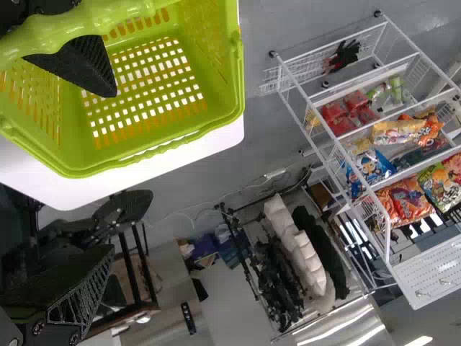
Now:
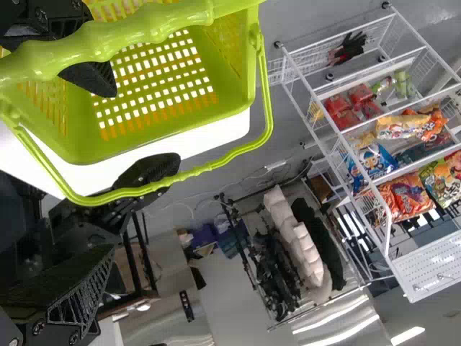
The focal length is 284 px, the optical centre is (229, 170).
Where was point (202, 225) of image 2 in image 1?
[202, 235]
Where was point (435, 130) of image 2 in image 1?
[431, 135]
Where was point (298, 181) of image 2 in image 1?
[298, 189]
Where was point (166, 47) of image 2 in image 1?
[157, 57]
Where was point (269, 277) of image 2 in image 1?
[271, 286]
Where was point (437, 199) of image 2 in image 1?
[436, 203]
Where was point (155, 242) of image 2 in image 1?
[156, 253]
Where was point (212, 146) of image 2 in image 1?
[208, 154]
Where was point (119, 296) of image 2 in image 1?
[118, 309]
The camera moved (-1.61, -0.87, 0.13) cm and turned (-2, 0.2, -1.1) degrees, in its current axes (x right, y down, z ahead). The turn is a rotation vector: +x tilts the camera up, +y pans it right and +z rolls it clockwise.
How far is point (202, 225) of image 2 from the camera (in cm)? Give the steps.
Same point in image 1: (202, 235)
Lens distortion: small
Corrected for the turn = (202, 235) rotated by (2, -0.2, 1.1) degrees = (200, 224)
Parallax in x = 200 - 202 = -2 px, too small to triangulate
Depth ≈ 417.1 cm
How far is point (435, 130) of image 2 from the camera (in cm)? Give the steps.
Same point in image 1: (431, 135)
Lens distortion: small
Corrected for the turn = (431, 135) rotated by (2, -0.2, 1.1) degrees = (431, 129)
Parallax in x = 431 - 435 = -4 px, too small to triangulate
Depth ≈ 147.8 cm
